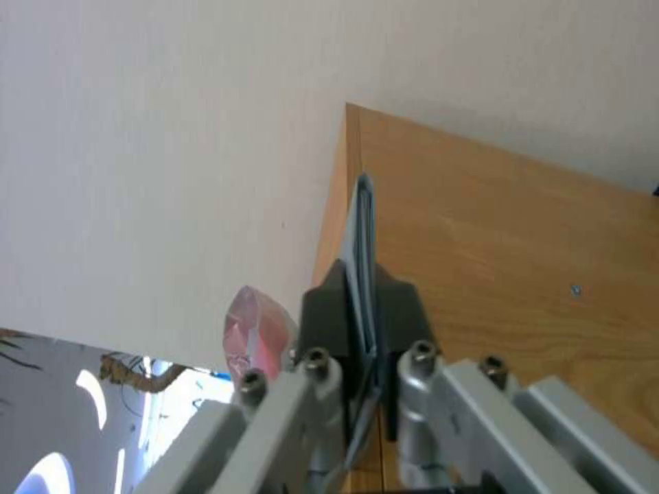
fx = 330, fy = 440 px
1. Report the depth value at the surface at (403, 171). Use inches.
about 11.0 in
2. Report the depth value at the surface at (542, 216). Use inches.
about 11.1 in
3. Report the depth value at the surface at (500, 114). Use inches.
about 15.3 in
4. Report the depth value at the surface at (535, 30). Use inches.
about 13.7 in
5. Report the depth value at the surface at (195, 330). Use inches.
about 21.8 in
